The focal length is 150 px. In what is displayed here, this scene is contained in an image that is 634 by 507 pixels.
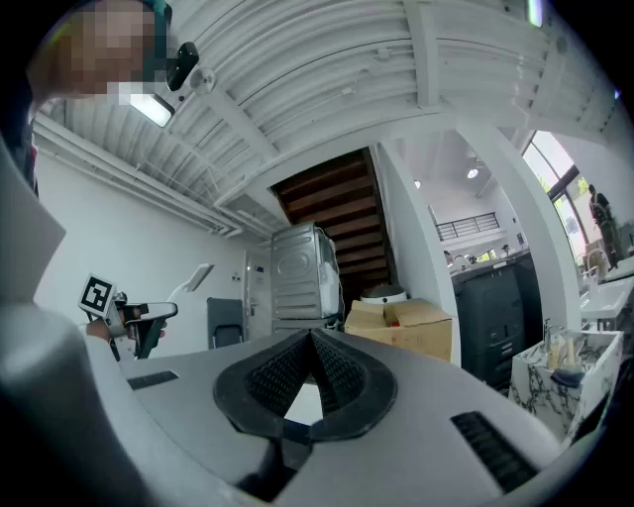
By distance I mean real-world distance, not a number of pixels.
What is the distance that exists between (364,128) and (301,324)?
1.797m

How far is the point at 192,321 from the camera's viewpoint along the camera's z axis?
157.8cm

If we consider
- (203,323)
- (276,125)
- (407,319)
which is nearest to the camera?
(407,319)

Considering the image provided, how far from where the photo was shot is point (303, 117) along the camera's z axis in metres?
1.172

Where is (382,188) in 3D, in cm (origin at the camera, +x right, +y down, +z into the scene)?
(92.3, -89.6, 189.2)

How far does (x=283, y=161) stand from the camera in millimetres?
1401

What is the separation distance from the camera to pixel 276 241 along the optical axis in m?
1.430

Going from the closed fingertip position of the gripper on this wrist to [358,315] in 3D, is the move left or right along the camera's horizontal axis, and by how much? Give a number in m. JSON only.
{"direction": "right", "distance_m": 0.311}

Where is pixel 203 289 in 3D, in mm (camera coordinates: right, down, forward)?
(-1673, 545, 1876)

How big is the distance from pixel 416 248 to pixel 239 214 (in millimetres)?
2257

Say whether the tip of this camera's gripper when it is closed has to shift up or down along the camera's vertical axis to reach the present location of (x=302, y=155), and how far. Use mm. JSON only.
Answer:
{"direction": "up", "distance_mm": 1038}

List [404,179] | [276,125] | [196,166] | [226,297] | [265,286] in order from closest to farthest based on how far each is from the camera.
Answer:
1. [404,179]
2. [276,125]
3. [196,166]
4. [226,297]
5. [265,286]

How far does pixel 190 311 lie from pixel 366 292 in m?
2.304

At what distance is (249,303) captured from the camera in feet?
8.513

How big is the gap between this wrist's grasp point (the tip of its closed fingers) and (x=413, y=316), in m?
0.844

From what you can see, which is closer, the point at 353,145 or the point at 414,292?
the point at 353,145

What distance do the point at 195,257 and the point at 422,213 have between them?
276.0 centimetres

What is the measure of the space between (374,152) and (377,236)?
3.787 ft

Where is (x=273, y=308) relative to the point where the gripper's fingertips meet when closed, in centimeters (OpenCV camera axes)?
(-37.0, 43.9, 114.4)

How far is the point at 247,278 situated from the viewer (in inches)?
107.23

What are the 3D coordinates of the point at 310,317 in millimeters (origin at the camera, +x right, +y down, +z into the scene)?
(-47, 499, 1103)

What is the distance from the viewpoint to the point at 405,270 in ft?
5.664

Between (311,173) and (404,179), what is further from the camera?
(311,173)

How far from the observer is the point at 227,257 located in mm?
2425

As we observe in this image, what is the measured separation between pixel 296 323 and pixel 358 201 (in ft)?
5.341

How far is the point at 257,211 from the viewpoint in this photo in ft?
7.934

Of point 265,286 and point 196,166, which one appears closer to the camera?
point 196,166
